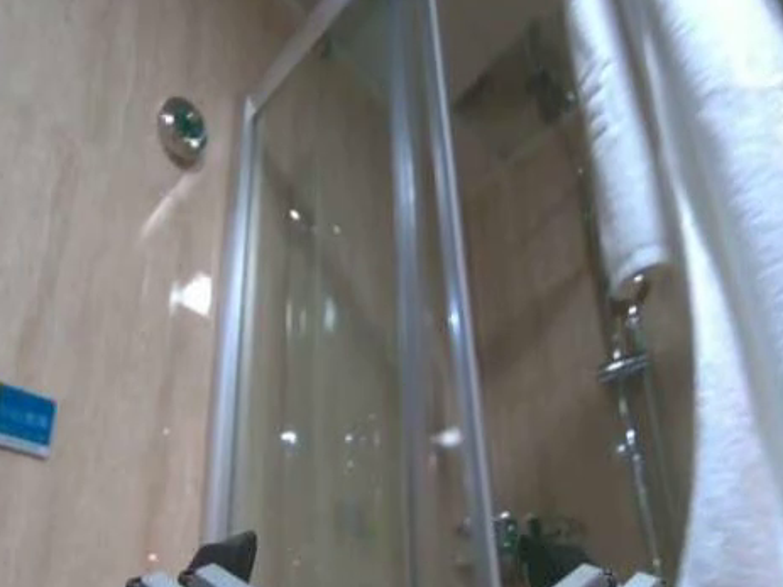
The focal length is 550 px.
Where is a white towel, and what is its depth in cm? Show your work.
Position in the image: (628, 190)
Edges: (585, 123), (642, 114)
Size in the image = √((642 - 585)² + (123 - 114)²) = 58 px
True size ≈ 6.2 cm
Depth = focal length · true size / size in the image = 550 · 6.2 / 58 = 58.8 cm
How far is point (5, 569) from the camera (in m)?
0.656
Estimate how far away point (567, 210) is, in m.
1.359
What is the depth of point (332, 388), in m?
0.790
